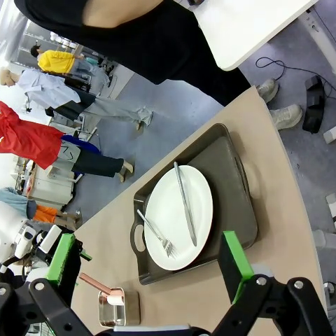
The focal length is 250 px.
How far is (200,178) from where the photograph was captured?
57.7 centimetres

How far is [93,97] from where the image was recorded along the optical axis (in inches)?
95.77

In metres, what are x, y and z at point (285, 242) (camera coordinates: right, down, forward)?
(0.203, 0.126, 0.392)

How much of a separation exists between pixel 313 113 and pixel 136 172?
1.846 m

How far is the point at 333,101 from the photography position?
3.837ft

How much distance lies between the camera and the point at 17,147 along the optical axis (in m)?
2.201

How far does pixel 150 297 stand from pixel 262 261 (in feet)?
1.163

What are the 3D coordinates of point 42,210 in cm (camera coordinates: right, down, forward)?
(-197.5, 66.6, 364.6)

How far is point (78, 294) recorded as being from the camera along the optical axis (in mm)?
1043

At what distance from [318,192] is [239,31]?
919 millimetres

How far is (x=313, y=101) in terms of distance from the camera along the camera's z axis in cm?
123.9

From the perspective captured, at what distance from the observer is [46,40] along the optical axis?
4.801m

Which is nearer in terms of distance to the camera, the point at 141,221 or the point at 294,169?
the point at 141,221

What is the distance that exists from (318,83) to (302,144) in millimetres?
370

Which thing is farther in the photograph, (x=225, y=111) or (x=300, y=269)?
(x=225, y=111)

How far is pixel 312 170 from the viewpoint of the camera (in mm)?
1214

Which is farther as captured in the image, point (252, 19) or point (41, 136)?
point (41, 136)

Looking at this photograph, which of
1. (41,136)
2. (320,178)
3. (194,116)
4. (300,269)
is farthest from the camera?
(41,136)

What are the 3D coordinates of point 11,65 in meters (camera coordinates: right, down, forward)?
(-3.499, -2.338, 4.676)

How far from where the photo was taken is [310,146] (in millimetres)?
1246

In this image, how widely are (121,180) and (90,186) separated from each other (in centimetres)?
115.3

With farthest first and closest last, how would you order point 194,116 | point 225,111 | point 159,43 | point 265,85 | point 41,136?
1. point 41,136
2. point 194,116
3. point 265,85
4. point 159,43
5. point 225,111

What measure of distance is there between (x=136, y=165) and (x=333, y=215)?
202.5 cm
